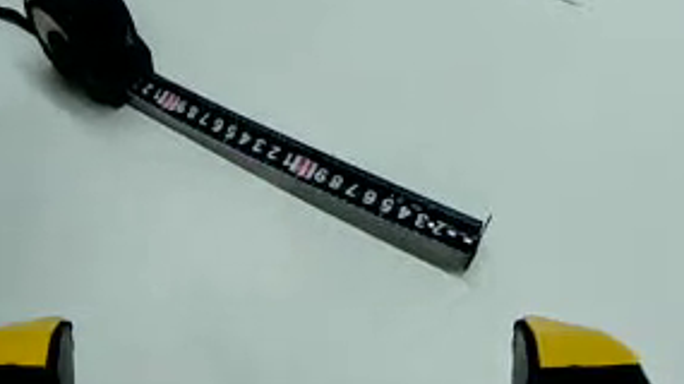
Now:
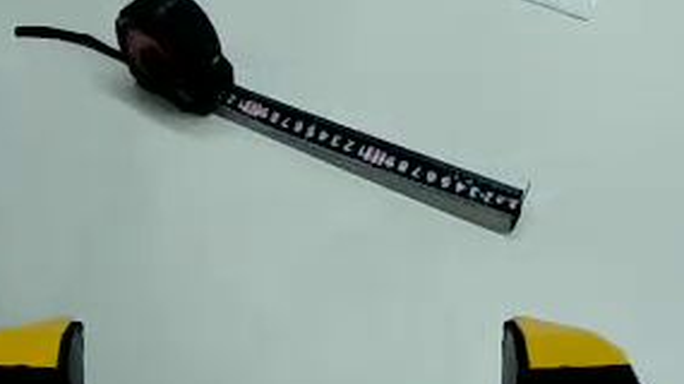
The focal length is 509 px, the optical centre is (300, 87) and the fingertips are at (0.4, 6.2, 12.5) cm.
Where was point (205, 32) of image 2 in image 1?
[116, 11]
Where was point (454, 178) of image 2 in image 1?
[398, 201]
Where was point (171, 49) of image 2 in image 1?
[74, 31]
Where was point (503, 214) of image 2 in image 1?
[455, 250]
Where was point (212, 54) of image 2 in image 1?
[125, 36]
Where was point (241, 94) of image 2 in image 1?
[158, 84]
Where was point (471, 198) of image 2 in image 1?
[417, 227]
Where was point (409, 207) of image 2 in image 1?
[344, 231]
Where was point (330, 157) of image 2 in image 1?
[251, 165]
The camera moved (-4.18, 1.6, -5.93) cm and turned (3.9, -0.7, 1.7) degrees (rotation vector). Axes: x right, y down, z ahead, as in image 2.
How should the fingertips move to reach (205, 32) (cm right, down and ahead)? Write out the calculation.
Same point in image 1: (116, 11)
Lens distortion: too large to triangulate
Estimated depth ≈ 35.9 cm
Right of the camera ≈ -6.8 cm
Down from the camera ≈ -4.0 cm
From the fingertips = (right, down, depth) - fingertips = (-6.8, -4.0, 35.9) - (0.4, 6.2, 12.5) = (-7.2, -10.2, 23.4) cm
Is that point where the fingertips would close? no
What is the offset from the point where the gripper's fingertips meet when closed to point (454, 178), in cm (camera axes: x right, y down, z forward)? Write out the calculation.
Same point in image 1: (398, 201)
Lens distortion: small
With the camera's turn undone = (398, 201) rotated by (-3.9, 0.7, -1.7) degrees = (410, 235)
Disparity in y = 235 - 178 = 57 px
Pixels from centre = 235 - 87 = 148 px
Depth = (focal length * move down - pixels from centre * move ahead) / disparity = (509 * 1.6 - 148 * (-5.93)) / 57 = (814.4 - (-877.64)) / 57 = 1692.04 / 57 = 29.7 cm
Right of the camera ≈ 9.4 cm
Down from the camera ≈ 5.5 cm
From the fingertips = (right, down, depth) - fingertips = (9.4, 5.5, 29.7) - (0.4, 6.2, 12.5) = (9.0, -0.7, 17.2) cm
Is that point where the fingertips would close? no
